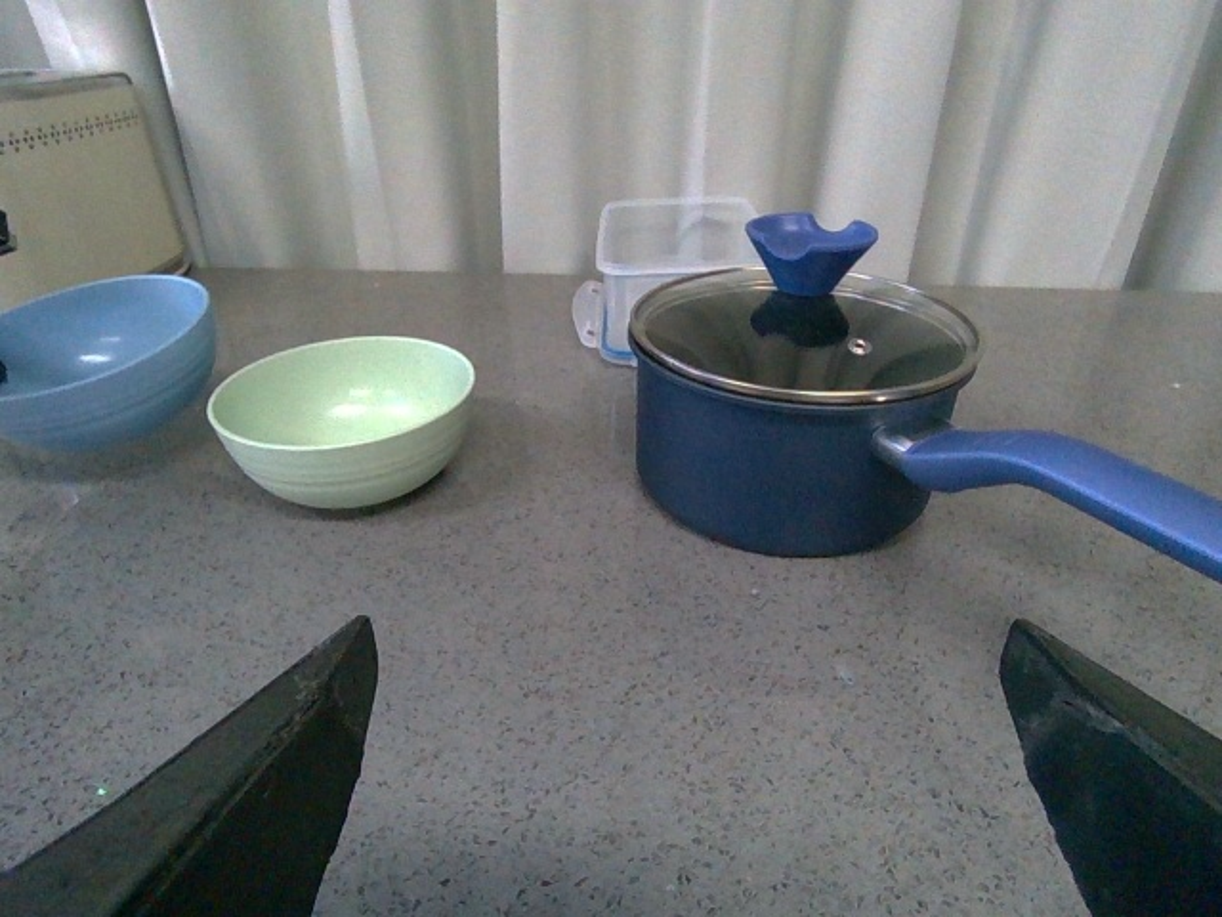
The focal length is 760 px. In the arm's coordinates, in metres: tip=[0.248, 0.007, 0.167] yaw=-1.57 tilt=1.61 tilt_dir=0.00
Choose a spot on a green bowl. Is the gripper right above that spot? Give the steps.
Green bowl: pixel (337, 425)
Going straight down, the gripper lands: below the picture
Error right in the picture ≈ -0.173 m
Error up in the picture ≈ 0.328 m
Picture right, in the arm's axes = (cos(yaw), sin(yaw)) = (cos(-1.57), sin(-1.57)) = (0.001, -1.000)
Picture up, in the arm's axes = (-sin(yaw), cos(yaw)) = (1.000, 0.001)
Move = error right × picture right + error up × picture up = -0.173 × (0.001, -1.000) + 0.328 × (1.000, 0.001) = (0.328, 0.173) m
Target = tip + move = (0.248, 0.007) + (0.328, 0.173) = (0.576, 0.180) m
Length of the move = √(0.328² + 0.173²) = 0.371 m
Lined up (within 0.02 m)? 0.371 ≥ 0.02, so no
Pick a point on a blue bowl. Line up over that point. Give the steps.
Blue bowl: pixel (96, 396)
Going straight down, the gripper lands: below the picture
Error right in the picture ≈ -0.257 m
Error up in the picture ≈ 0.257 m
Picture right, in the arm's axes = (cos(yaw), sin(yaw)) = (cos(-1.57), sin(-1.57)) = (0.001, -1.000)
Picture up, in the arm's axes = (-sin(yaw), cos(yaw)) = (1.000, 0.001)
Move = error right × picture right + error up × picture up = -0.257 × (0.001, -1.000) + 0.257 × (1.000, 0.001) = (0.257, 0.257) m
Target = tip + move = (0.248, 0.007) + (0.257, 0.257) = (0.505, 0.264) m
Length of the move = √(0.257² + 0.257²) = 0.363 m
Lined up to begin with (within 0.02 m)? 0.363 ≥ 0.02, so no
